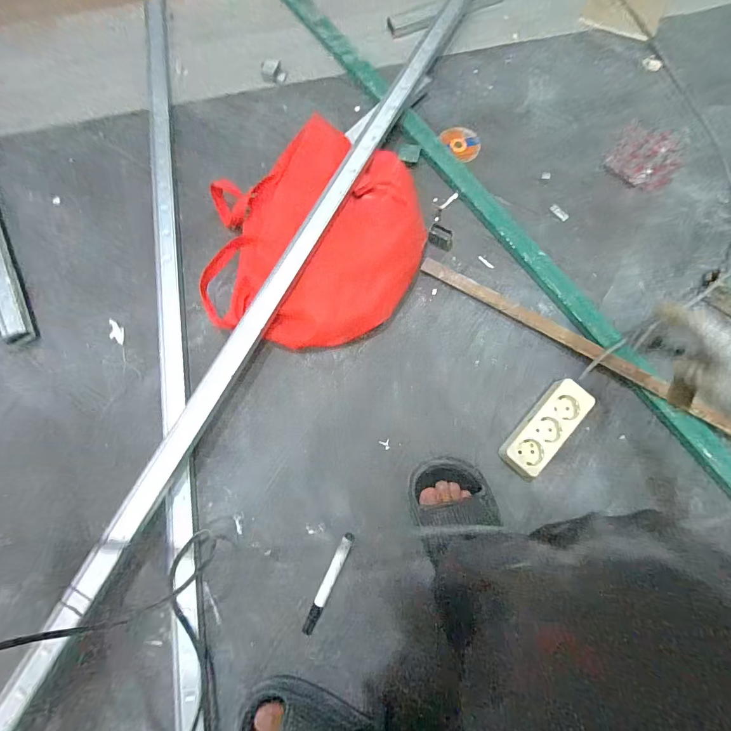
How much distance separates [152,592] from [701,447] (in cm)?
84.4

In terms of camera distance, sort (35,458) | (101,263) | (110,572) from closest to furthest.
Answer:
(110,572), (35,458), (101,263)

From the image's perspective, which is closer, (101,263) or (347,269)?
(347,269)

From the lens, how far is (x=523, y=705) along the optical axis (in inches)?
17.22

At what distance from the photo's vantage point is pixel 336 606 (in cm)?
53.6

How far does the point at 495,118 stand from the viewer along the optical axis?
73.9cm

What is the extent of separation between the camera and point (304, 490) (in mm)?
580

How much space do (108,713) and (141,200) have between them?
0.81m

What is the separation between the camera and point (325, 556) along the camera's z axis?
1.802 ft

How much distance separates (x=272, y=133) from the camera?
746mm

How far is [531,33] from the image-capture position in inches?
31.13

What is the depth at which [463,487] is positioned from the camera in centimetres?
53.6

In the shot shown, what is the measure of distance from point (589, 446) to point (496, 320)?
24.8cm

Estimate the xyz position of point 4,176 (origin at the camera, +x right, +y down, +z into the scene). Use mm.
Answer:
(-704, -370, 720)

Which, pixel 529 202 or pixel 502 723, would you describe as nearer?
pixel 502 723

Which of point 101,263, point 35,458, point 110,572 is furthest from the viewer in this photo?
point 101,263

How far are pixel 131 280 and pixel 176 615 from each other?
1.788ft

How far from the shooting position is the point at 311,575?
0.54 meters

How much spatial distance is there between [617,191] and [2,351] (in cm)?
114.6

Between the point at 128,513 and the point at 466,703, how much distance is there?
1.643 ft

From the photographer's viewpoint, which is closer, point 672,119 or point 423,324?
point 423,324

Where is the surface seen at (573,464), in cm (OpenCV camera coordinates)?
(32.9, 15.7, 58.2)

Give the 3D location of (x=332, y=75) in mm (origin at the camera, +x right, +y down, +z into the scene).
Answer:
(-70, -606, 772)
